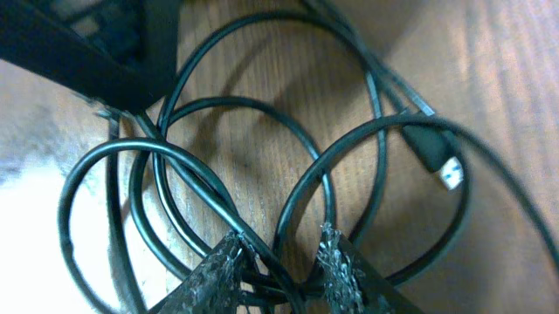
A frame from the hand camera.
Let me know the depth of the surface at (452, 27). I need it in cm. 16 cm
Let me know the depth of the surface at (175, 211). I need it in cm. 12 cm
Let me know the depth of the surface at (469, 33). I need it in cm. 16 cm
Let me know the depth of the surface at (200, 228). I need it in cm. 12 cm
